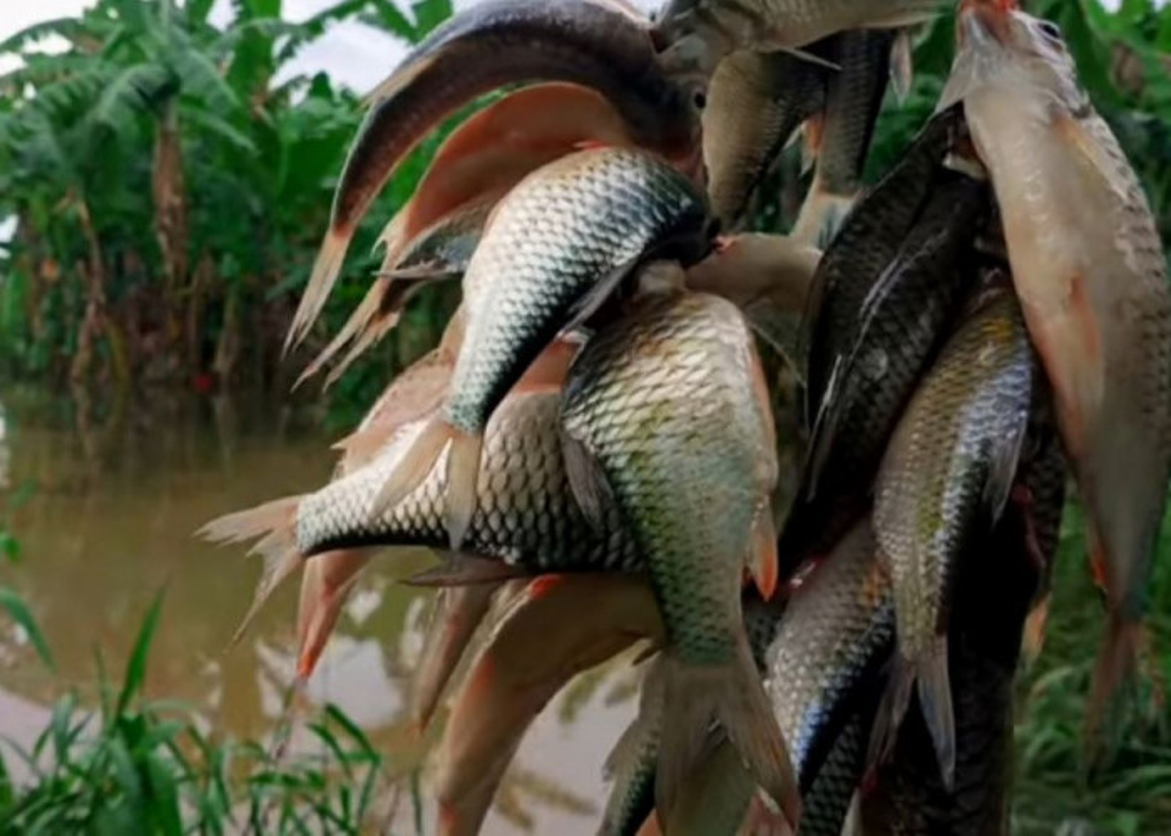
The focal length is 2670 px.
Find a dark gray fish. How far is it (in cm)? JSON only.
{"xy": [882, 370], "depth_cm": 107.2}
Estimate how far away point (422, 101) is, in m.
1.106
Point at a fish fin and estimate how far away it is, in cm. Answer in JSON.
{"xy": [736, 721], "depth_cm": 99.0}
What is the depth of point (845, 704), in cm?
107.1
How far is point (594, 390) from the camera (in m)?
1.015
